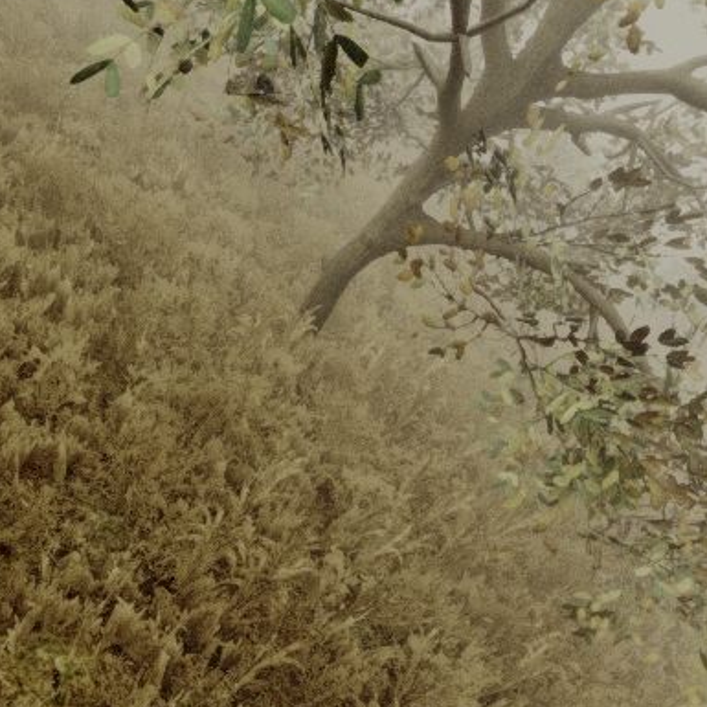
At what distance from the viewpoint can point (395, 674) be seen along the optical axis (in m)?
3.86

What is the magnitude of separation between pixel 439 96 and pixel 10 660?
14.1 feet

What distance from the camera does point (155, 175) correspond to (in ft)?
23.1

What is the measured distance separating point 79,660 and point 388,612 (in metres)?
2.01

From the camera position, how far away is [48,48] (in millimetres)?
7438

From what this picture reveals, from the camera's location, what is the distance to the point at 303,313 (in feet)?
19.6

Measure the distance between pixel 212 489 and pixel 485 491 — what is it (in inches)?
126

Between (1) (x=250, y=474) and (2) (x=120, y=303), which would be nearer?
(1) (x=250, y=474)

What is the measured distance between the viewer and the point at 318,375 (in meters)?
5.55

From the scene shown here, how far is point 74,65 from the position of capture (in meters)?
7.54

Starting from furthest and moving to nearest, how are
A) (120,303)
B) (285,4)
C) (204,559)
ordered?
(120,303) → (204,559) → (285,4)

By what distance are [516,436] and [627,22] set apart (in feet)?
8.45

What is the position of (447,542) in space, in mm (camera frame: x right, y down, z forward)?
(697, 1468, 4475)

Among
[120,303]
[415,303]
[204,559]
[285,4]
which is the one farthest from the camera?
[415,303]

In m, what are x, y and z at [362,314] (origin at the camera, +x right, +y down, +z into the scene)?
(0.07, -0.41, 7.16)

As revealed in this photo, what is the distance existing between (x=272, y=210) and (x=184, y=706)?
6.59 m

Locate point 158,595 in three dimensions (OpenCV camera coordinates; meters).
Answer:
(-1.05, 1.32, 2.94)

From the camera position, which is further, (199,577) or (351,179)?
(351,179)

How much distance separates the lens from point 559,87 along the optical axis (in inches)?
133

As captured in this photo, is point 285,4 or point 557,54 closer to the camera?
point 285,4

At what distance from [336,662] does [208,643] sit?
0.84m

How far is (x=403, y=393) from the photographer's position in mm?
6747

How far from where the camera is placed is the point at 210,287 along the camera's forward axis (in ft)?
18.8
